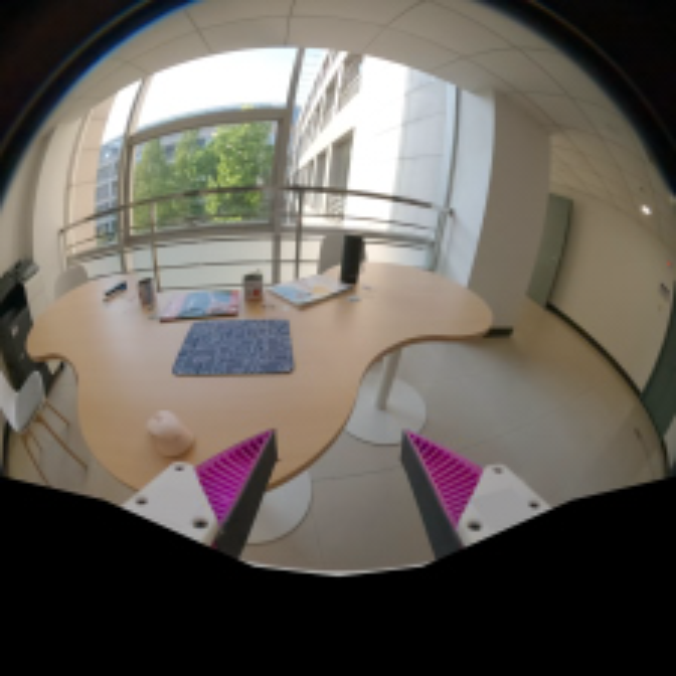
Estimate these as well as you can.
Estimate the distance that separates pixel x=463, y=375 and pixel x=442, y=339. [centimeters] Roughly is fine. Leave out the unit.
125
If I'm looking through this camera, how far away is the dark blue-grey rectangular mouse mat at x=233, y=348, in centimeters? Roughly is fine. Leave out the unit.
64
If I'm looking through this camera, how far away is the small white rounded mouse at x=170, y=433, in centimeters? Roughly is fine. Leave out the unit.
36
